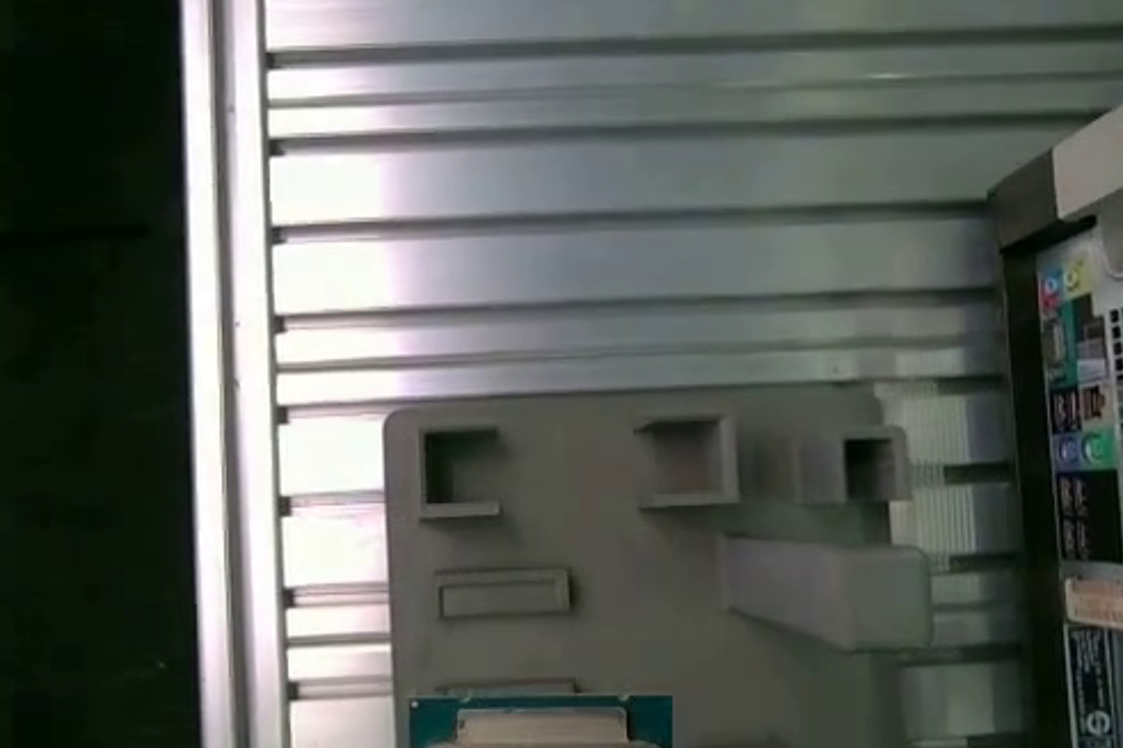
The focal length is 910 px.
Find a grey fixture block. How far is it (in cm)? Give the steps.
Location: (851, 595)
Edges: (823, 642), (828, 546)
Apparent span = √((828 − 823)² + (642 − 546)²) = 96 px
True span ≈ 2.8 cm
Depth = focal length × true span ÷ apparent span = 910 × 2.8 ÷ 96 = 26.5 cm
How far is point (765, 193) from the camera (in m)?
0.41
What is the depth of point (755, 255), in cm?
40.5
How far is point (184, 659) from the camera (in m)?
1.21
